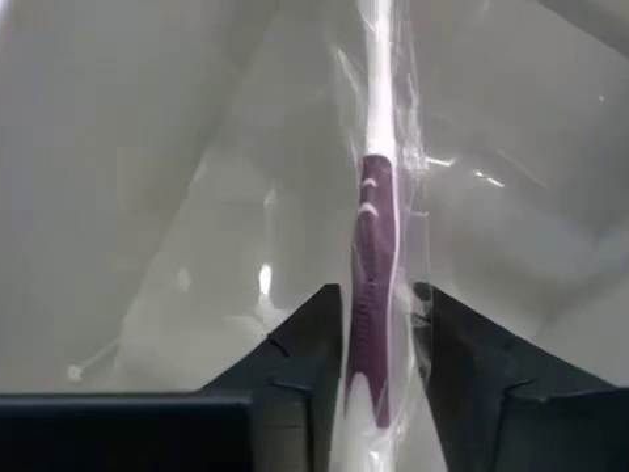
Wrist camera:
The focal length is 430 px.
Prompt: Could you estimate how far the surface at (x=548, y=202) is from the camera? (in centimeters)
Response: 12.8 centimeters

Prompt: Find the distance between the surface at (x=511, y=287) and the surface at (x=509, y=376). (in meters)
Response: 0.082 meters

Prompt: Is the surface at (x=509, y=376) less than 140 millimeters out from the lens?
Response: yes

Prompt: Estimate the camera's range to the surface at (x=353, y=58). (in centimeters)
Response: 12.6 centimeters

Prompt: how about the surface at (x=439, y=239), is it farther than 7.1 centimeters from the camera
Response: yes

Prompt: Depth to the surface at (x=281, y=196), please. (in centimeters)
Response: 13.6 centimeters

